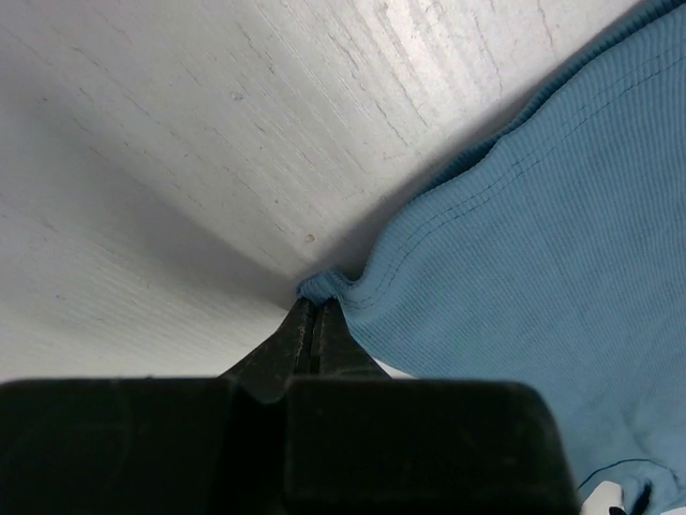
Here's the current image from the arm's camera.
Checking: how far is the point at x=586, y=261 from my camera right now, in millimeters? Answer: 163 mm
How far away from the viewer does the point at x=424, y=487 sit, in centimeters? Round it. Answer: 3 cm
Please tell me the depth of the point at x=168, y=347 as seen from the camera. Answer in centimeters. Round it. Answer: 15 cm
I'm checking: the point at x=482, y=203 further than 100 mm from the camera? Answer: yep
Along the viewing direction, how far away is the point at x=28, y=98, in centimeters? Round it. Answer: 9 cm
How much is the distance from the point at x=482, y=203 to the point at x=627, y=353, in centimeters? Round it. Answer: 15 cm
